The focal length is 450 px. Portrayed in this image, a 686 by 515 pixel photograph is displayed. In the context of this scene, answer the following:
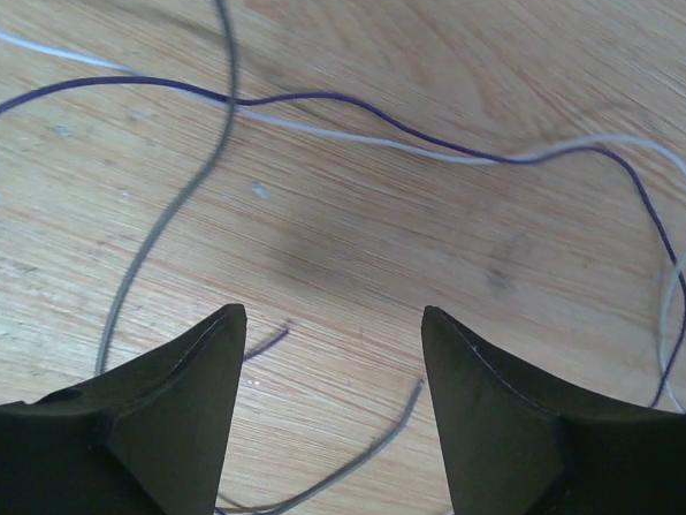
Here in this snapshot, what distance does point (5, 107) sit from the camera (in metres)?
0.15

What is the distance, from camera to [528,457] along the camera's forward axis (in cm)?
6.9

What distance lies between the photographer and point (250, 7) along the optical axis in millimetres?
149

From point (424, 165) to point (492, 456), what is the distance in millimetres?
111

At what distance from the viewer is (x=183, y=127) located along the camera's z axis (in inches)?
6.16

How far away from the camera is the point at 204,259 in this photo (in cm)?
16.9

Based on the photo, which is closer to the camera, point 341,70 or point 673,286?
point 341,70

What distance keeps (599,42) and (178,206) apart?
0.17 m

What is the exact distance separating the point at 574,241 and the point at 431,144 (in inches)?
2.91

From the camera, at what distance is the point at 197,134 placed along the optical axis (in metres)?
0.16

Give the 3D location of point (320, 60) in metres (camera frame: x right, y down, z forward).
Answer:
(-0.008, -0.068, 0.156)

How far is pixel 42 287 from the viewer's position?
0.540 feet

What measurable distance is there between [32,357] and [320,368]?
110 millimetres

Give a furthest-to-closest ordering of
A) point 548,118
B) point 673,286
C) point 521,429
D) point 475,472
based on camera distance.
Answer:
1. point 673,286
2. point 548,118
3. point 475,472
4. point 521,429

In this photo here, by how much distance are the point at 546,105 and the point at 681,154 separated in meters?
0.06

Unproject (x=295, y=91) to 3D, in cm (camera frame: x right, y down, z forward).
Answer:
(-1.7, -5.8, 15.8)

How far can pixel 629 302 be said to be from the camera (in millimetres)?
195

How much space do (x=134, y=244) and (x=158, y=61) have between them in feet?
0.21

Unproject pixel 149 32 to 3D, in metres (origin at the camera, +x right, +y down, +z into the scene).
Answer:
(-0.063, -0.073, 0.148)

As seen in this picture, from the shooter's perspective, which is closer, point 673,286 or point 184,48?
point 184,48

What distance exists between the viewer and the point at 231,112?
157 millimetres

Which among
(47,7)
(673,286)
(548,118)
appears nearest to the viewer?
(47,7)

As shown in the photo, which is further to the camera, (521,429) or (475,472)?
(475,472)
